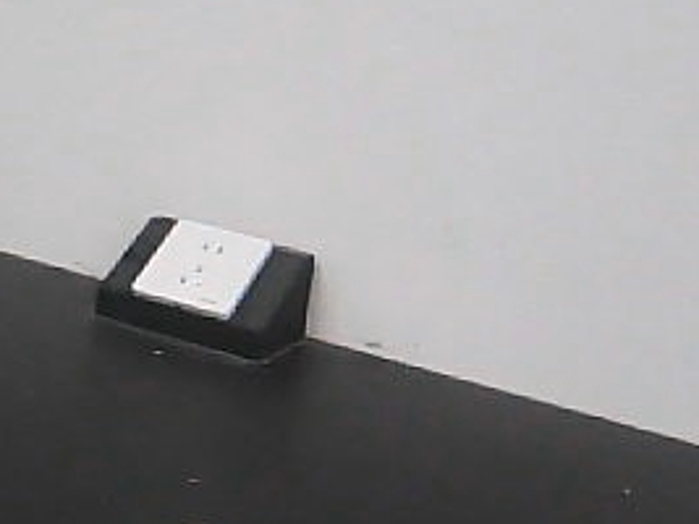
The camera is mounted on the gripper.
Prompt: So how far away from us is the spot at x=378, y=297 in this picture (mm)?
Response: 1023 mm.

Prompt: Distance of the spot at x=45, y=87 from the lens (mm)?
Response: 1099 mm.

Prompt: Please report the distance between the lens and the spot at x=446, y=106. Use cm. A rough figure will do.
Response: 97 cm.

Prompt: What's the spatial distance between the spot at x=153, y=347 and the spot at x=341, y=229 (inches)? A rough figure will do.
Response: 7 in.

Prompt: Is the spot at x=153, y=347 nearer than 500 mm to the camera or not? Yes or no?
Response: No.

